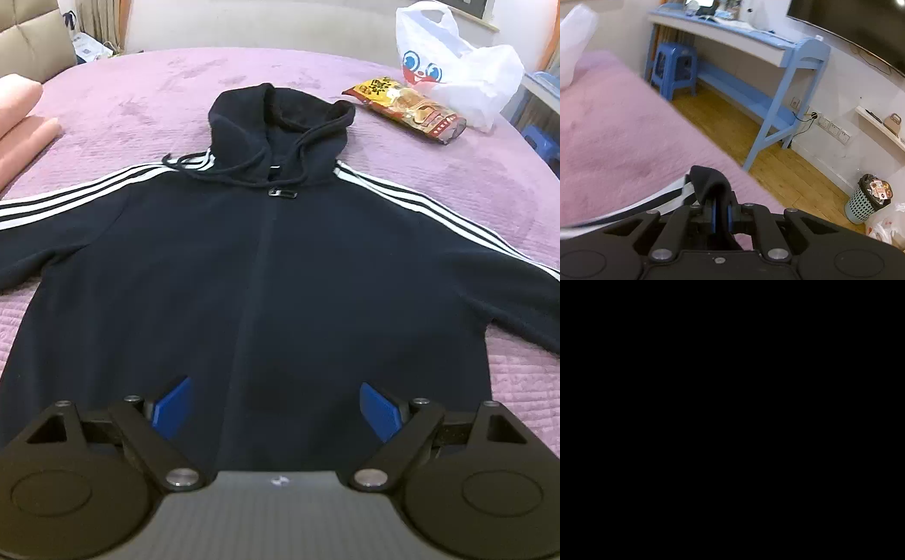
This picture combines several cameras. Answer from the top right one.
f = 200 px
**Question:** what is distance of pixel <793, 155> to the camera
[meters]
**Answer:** The depth is 1.403m.

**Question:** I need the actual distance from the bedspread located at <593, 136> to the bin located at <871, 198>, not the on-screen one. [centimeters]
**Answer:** roughly 124.9cm

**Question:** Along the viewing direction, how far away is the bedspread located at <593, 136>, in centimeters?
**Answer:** Roughly 34.7cm.

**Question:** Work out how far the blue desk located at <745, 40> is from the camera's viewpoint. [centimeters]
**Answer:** It's roughly 82.8cm from the lens.

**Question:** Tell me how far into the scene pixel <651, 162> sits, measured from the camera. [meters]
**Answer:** 0.339m from the camera.

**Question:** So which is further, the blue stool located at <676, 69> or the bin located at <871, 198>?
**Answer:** It would be the blue stool.

